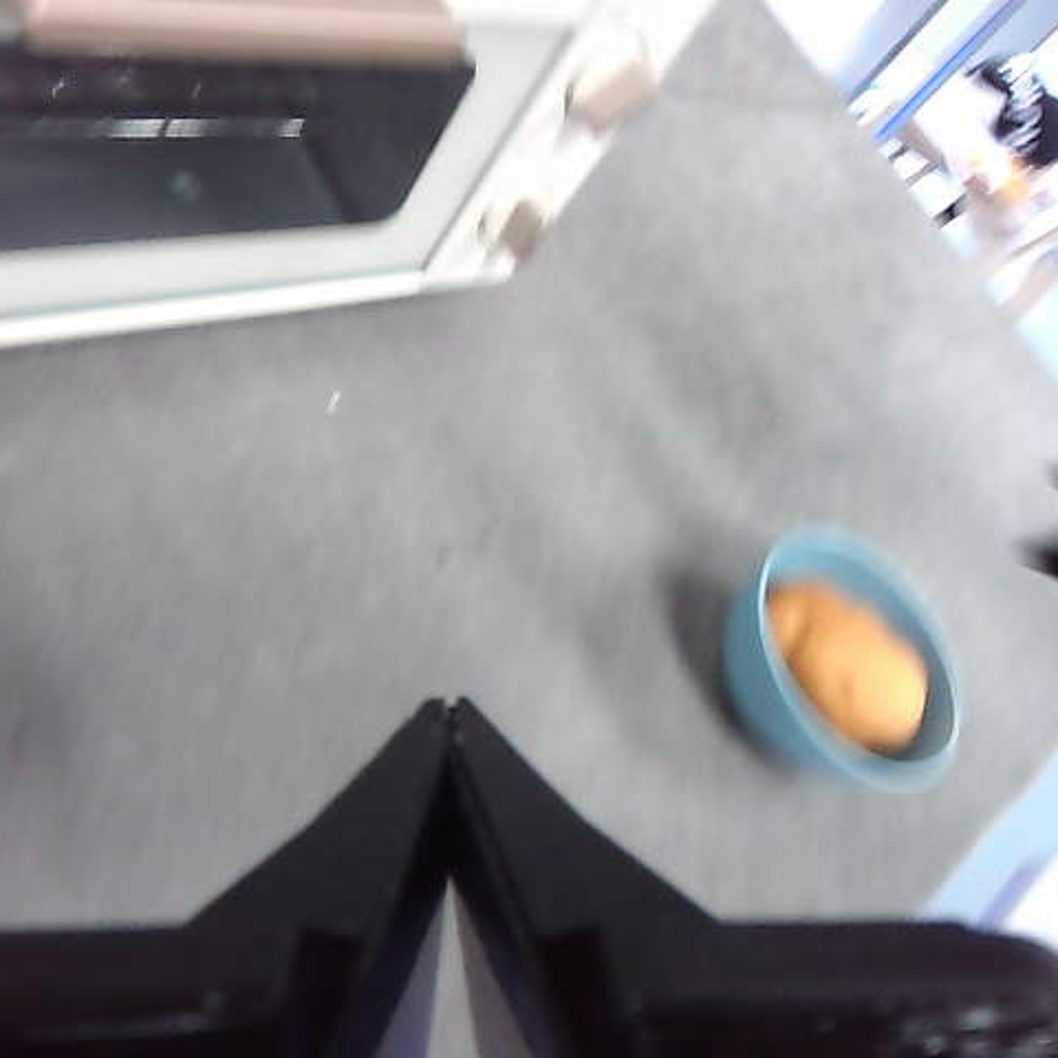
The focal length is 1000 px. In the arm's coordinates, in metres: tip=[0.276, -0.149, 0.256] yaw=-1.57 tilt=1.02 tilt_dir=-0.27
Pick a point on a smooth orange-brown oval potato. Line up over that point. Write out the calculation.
Smooth orange-brown oval potato: at (858, 671)
Where the gripper would land: (124, 1047)
Gap right in the image ~ 0.293 m
Gap up in the image ~ 0.164 m
Image right, in the arm's axes = (cos(yaw), sin(yaw)) = (cos(-1.57), sin(-1.57)) = (0.001, -1.000)
Image up, in the arm's axes = (-sin(yaw), cos(yaw)) = (1.000, 0.001)
Move = gap right * image right + gap up * image up = 0.293 * (0.001, -1.000) + 0.164 * (1.000, 0.001) = (0.164, -0.293) m
Target = tip + move = (0.276, -0.149) + (0.164, -0.293) = (0.440, -0.442) m
Distance to move = sqrt(0.164**2 + (-0.293)**2) = 0.336 m
Lined up to begin with (within 0.02 m)? 0.336 >= 0.02, so no
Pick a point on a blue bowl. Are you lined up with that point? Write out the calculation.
Blue bowl: at (774, 710)
Where the gripper would land: (124, 1047)
Gap right in the image ~ 0.252 m
Gap up in the image ~ 0.143 m
Image right, in the arm's axes = (cos(yaw), sin(yaw)) = (cos(-1.57), sin(-1.57)) = (0.001, -1.000)
Image up, in the arm's axes = (-sin(yaw), cos(yaw)) = (1.000, 0.001)
Move = gap right * image right + gap up * image up = 0.252 * (0.001, -1.000) + 0.143 * (1.000, 0.001) = (0.143, -0.252) m
Target = tip + move = (0.276, -0.149) + (0.143, -0.252) = (0.419, -0.401) m
Distance to move = sqrt(0.143**2 + (-0.252)**2) = 0.290 m
Lined up (within 0.02 m)? 0.290 >= 0.02, so no
